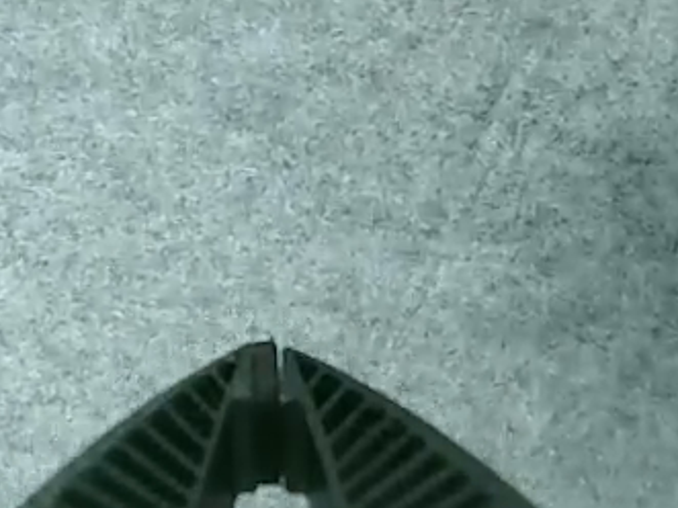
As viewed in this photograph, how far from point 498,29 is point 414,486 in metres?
0.184

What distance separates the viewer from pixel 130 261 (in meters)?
0.266

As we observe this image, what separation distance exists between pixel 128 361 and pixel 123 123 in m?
0.068

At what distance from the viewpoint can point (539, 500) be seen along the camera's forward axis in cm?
25.5

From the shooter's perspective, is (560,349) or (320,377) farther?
(560,349)

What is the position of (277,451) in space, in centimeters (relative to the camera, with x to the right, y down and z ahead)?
(-0.8, 2.6, 12.1)

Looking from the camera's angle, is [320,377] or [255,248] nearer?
[320,377]

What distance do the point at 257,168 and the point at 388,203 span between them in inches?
1.53

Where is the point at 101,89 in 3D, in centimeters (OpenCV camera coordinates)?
(-6.9, -4.8, 26.7)

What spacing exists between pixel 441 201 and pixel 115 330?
10.0cm

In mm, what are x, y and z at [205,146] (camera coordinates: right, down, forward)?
(-38, -31, 264)

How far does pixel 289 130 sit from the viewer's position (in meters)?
0.262

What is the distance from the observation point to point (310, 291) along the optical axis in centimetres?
26.1

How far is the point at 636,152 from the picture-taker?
254 mm

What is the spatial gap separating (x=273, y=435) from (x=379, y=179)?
14.8 cm

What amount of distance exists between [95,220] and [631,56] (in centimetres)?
15.8

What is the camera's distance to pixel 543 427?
0.255m

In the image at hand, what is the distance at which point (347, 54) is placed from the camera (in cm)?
26.1

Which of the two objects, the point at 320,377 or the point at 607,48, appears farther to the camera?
the point at 607,48

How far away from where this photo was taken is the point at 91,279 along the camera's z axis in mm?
267

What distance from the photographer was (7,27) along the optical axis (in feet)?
0.884
